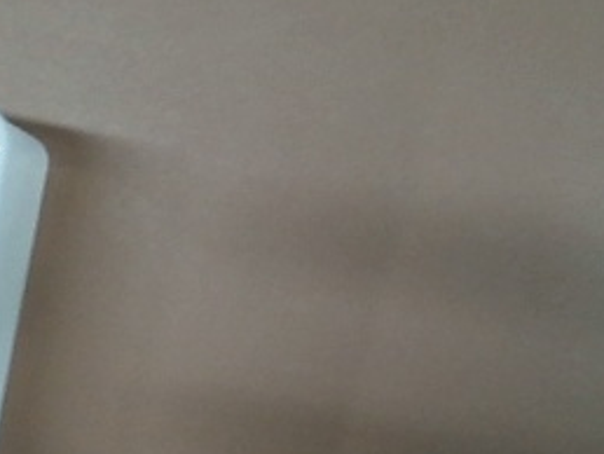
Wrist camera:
the surface at [485, 214] depth (millimetres) ... 412
the surface at [303, 66] depth (millimetres) ... 407
the surface at [221, 384] depth (millimetres) ... 410
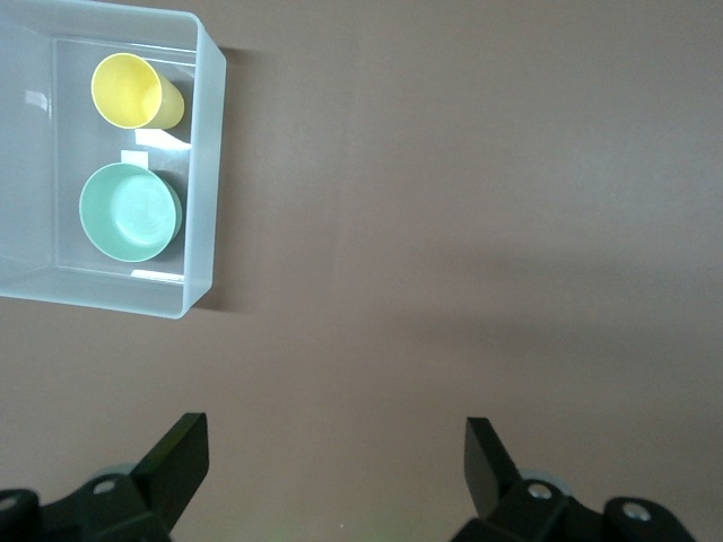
the surface at [633, 320] depth (millimetres) ... 574
the surface at [504, 61] depth (millimetres) ... 524
the surface at [651, 101] depth (millimetres) ... 526
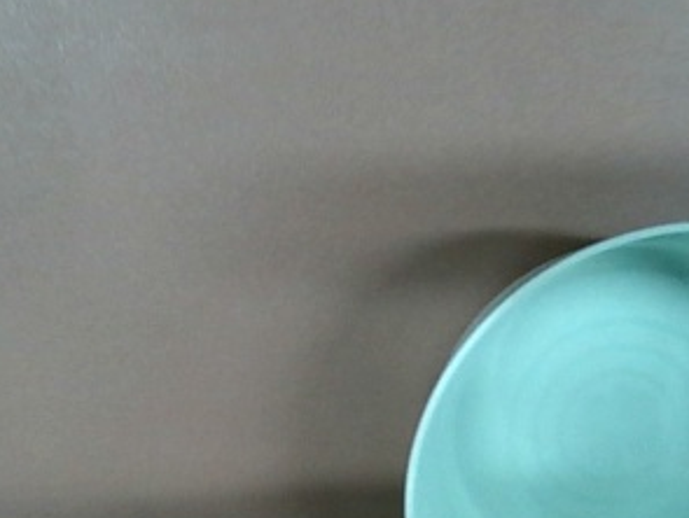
the surface at [297, 379] depth (millimetres) ... 231
the surface at [620, 162] depth (millimetres) ... 223
the surface at [129, 178] depth (millimetres) ... 222
